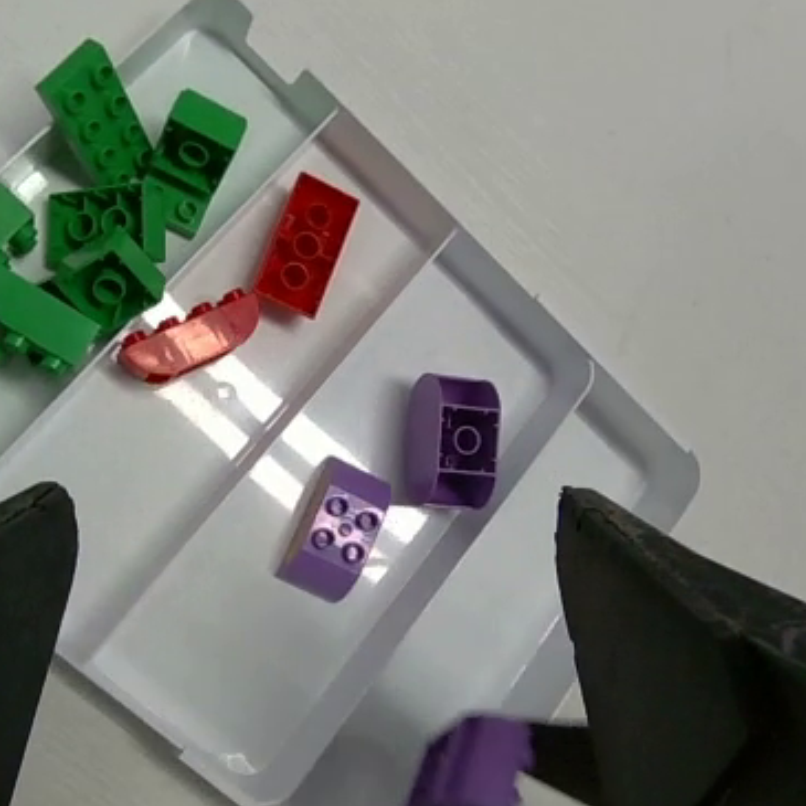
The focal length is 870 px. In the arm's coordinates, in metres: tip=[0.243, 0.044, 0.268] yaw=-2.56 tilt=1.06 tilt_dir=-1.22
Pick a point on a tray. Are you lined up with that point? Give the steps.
Tray: pixel (303, 703)
Going straight down, the gripper lands at: (117, 512)
Error right in the image: about 0.088 m
Error up in the image: about -0.089 m
Image right, in the arm's axes = (cos(yaw), sin(yaw)) = (cos(-2.56), sin(-2.56)) = (-0.836, -0.549)
Image up, in the arm's axes = (-sin(yaw), cos(yaw)) = (0.549, -0.836)
Move = error right * image right + error up * image up = 0.088 * (-0.836, -0.549) + (-0.089) * (0.549, -0.836) = (-0.122, 0.026) m
New position = tip + move = (0.243, 0.044) + (-0.122, 0.026) = (0.121, 0.070) m
Distance to move = sqrt((-0.122)^2 + 0.026^2) = 0.125 m
Lined up (within 0.02 m)? 0.125 >= 0.02, so no
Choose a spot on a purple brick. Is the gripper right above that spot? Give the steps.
Purple brick: pixel (464, 785)
Going straight down, the gripper lands at: (117, 512)
Error right in the image: about 0.090 m
Error up in the image: about -0.085 m
Image right, in the arm's axes = (cos(yaw), sin(yaw)) = (cos(-2.56), sin(-2.56)) = (-0.836, -0.549)
Image up, in the arm's axes = (-sin(yaw), cos(yaw)) = (0.549, -0.836)
Move = error right * image right + error up * image up = 0.090 * (-0.836, -0.549) + (-0.085) * (0.549, -0.836) = (-0.122, 0.022) m
New position = tip + move = (0.243, 0.044) + (-0.122, 0.022) = (0.121, 0.066) m
Distance to move = sqrt((-0.122)^2 + 0.022^2) = 0.124 m
Lined up (within 0.02 m)? 0.124 >= 0.02, so no
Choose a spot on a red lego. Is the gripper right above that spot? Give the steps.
Red lego: pixel (308, 239)
Going straight down, the gripper lands at: (117, 512)
Error right in the image: about 0.080 m
Error up in the image: about 0.127 m
Image right, in the arm's axes = (cos(yaw), sin(yaw)) = (cos(-2.56), sin(-2.56)) = (-0.836, -0.549)
Image up, in the arm's axes = (-sin(yaw), cos(yaw)) = (0.549, -0.836)
Move = error right * image right + error up * image up = 0.080 * (-0.836, -0.549) + 0.127 * (0.549, -0.836) = (0.003, -0.150) m
New position = tip + move = (0.243, 0.044) + (0.003, -0.150) = (0.246, -0.106) m
Distance to move = sqrt(0.003^2 + (-0.150)^2) = 0.150 m
Lined up (within 0.02 m)? 0.150 >= 0.02, so no
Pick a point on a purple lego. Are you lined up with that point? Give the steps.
Purple lego: pixel (455, 411)
Going straight down, the gripper lands at: (117, 512)
Error right in the image: about 0.148 m
Error up in the image: about 0.047 m
Image right, in the arm's axes = (cos(yaw), sin(yaw)) = (cos(-2.56), sin(-2.56)) = (-0.836, -0.549)
Image up, in the arm's axes = (-sin(yaw), cos(yaw)) = (0.549, -0.836)
Move = error right * image right + error up * image up = 0.148 * (-0.836, -0.549) + 0.047 * (0.549, -0.836) = (-0.098, -0.121) m
New position = tip + move = (0.243, 0.044) + (-0.098, -0.121) = (0.145, -0.077) m
Distance to move = sqrt((-0.098)^2 + (-0.121)^2) = 0.156 m
Lined up (within 0.02 m)? 0.156 >= 0.02, so no
